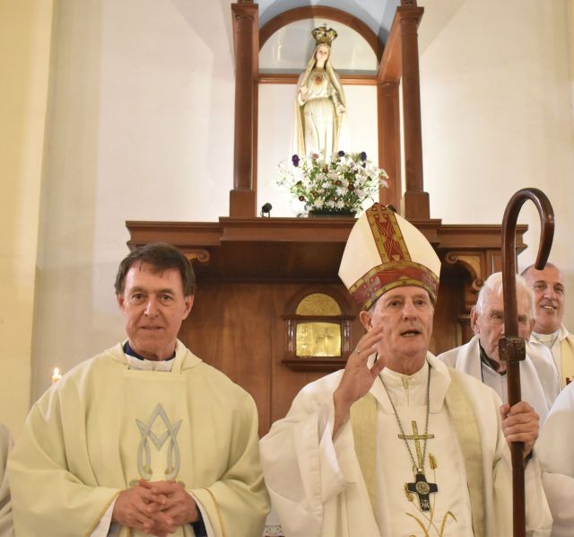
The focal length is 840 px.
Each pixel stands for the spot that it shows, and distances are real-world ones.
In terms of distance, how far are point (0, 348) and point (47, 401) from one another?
2.63m

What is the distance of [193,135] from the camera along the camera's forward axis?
21.2 ft

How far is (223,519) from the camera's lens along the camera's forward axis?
3.15 metres

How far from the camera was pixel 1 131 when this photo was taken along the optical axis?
20.1 ft

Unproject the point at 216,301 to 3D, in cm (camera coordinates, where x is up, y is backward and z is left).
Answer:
(-23, -582, 49)

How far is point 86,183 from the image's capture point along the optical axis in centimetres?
629

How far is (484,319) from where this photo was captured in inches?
166

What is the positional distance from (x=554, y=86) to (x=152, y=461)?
485 centimetres

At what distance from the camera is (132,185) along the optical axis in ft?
20.7

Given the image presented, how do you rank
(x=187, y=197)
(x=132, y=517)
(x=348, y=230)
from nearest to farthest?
(x=132, y=517)
(x=348, y=230)
(x=187, y=197)

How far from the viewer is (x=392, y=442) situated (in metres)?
3.28

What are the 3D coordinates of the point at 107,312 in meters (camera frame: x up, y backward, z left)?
(-0.32, -6.11, 1.31)

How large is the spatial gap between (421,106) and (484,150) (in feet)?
1.99

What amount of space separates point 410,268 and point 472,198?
3.26m

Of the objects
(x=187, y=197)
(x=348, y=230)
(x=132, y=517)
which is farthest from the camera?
(x=187, y=197)

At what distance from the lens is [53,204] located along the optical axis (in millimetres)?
6238

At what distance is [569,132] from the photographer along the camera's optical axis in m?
6.61

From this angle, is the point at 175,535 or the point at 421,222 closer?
the point at 175,535

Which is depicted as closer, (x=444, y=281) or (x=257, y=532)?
(x=257, y=532)

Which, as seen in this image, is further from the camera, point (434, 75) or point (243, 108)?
point (434, 75)

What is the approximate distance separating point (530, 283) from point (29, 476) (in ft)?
10.3

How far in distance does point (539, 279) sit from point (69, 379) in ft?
9.39

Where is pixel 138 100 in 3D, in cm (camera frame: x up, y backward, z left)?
(130, -648, 115)
